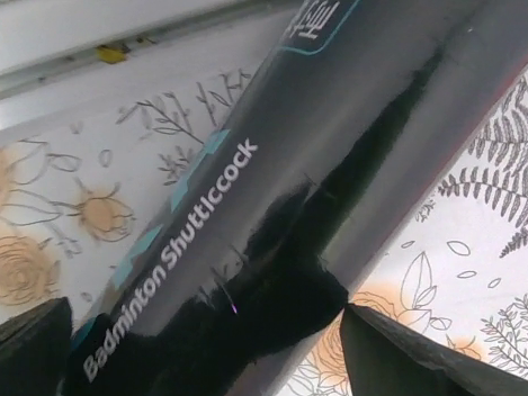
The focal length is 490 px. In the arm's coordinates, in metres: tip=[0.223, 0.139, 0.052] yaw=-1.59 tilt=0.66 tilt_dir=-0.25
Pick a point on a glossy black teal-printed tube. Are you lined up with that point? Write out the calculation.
Glossy black teal-printed tube: pixel (393, 64)
Where the gripper would land, going straight down: (204, 315)
Gap right in the image ≈ 0.042 m
Gap up in the image ≈ 0.071 m
Image right, in the arm's axes = (cos(yaw), sin(yaw)) = (cos(-1.59), sin(-1.59)) = (-0.019, -1.000)
Image up, in the arm's axes = (-sin(yaw), cos(yaw)) = (1.000, -0.019)
Move = gap right * image right + gap up * image up = 0.042 * (-0.019, -1.000) + 0.071 * (1.000, -0.019) = (0.070, -0.043) m
Goal = tip + move = (0.223, 0.139) + (0.070, -0.043) = (0.293, 0.096) m
Distance to move = sqrt(0.070^2 + (-0.043)^2) = 0.082 m
Lined up (within 0.02 m)? 0.082 >= 0.02, so no
